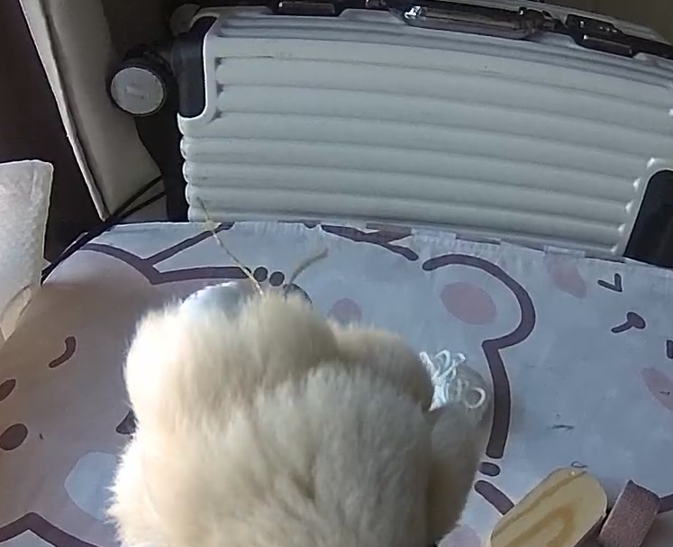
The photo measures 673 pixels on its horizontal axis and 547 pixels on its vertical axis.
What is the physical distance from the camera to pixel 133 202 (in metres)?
0.652

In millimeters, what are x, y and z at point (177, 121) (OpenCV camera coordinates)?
(-136, -136, 569)

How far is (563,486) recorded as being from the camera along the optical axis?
1.251 ft

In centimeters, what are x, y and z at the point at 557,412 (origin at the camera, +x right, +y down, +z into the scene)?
(15.9, 9.5, 45.7)

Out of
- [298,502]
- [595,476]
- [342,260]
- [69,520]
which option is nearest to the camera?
[298,502]

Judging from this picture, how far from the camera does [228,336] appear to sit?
0.119 m

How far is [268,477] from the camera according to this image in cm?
10.6

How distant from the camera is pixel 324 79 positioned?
0.536m

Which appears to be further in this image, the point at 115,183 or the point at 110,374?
the point at 115,183

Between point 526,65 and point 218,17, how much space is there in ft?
0.868

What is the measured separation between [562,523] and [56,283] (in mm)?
462

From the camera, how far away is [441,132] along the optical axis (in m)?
0.556

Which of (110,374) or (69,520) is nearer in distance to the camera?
(69,520)

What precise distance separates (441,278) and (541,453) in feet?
0.609

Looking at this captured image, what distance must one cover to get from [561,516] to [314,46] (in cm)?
39.0

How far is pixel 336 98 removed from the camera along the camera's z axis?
0.545 meters

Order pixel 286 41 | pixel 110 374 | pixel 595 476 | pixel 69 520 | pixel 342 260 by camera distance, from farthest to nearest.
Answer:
pixel 342 260
pixel 286 41
pixel 110 374
pixel 595 476
pixel 69 520

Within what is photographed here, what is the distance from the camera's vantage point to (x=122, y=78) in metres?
0.537

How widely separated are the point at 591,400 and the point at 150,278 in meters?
0.372

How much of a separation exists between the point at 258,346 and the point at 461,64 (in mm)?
455

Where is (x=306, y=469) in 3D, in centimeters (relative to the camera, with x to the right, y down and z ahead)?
(-0.5, 3.2, 10.6)

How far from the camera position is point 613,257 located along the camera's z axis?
58.8 centimetres

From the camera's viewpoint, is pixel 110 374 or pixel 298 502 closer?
pixel 298 502
